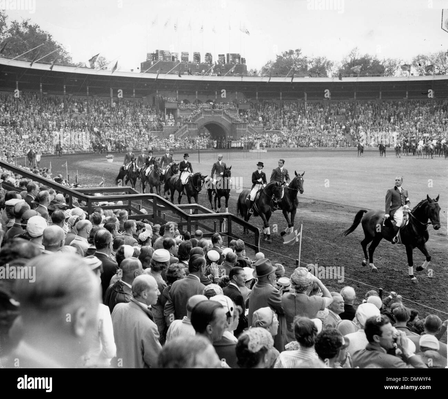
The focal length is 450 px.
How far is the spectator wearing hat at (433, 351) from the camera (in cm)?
419.5
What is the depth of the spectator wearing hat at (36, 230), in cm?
498.4
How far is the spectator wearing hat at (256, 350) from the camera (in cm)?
295.9
